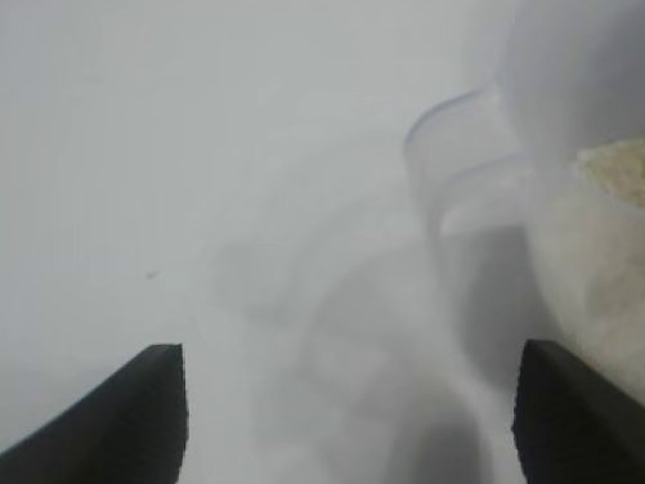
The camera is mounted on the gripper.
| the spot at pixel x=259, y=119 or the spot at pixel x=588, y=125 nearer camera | spot at pixel x=588, y=125 |
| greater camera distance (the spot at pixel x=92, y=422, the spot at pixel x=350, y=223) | spot at pixel x=350, y=223 |
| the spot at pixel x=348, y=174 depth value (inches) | 8.2 |
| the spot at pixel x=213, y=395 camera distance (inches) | 6.8 |
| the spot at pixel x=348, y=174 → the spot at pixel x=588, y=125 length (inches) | 2.9 |
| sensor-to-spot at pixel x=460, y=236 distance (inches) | 7.1 |
